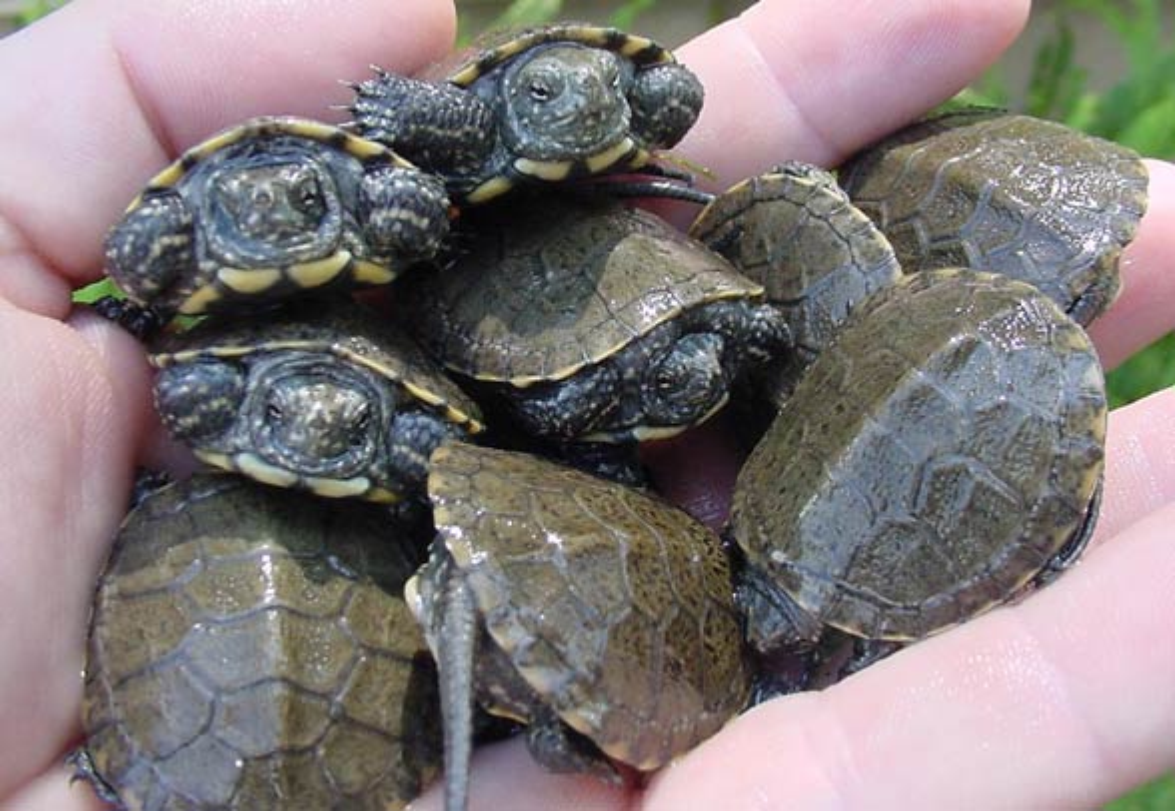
The camera is separated from the olive green shell seen at column 928, row 458 by 0.120 metres.
The estimated depth of the spot at column 308, row 568 from the camera is 0.124 metres.
Looking through the camera, the spot at column 702, row 356 is about 0.132 metres away.
Straight-line distance, the olive green shell seen at column 928, row 458 to the spot at column 702, row 356: 0.020 metres.
In the real scene, the spot at column 50, row 496 and the spot at column 468, row 568 are separated by 0.031 metres, point to point.
The depth of the spot at column 50, row 496 is 0.124 metres.
